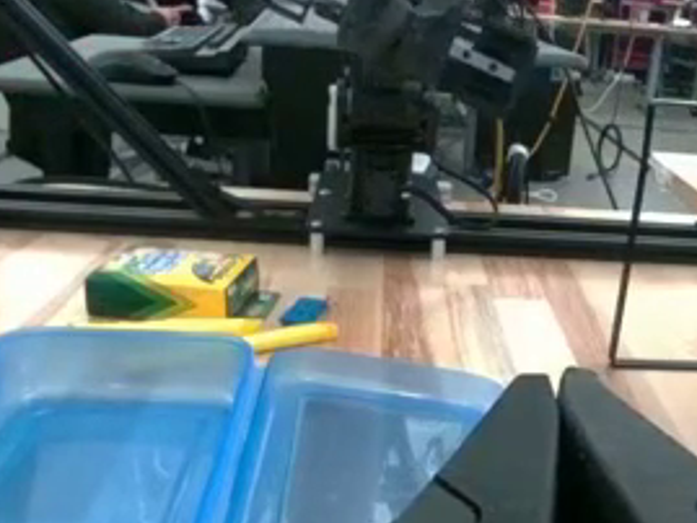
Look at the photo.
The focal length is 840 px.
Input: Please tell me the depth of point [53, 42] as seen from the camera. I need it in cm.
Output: about 71.5 cm
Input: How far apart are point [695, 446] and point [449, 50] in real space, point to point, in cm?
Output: about 30.7 cm
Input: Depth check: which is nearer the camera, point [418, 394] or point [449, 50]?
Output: point [418, 394]
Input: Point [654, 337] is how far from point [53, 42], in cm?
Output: about 52.7 cm
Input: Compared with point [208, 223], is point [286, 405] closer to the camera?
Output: yep
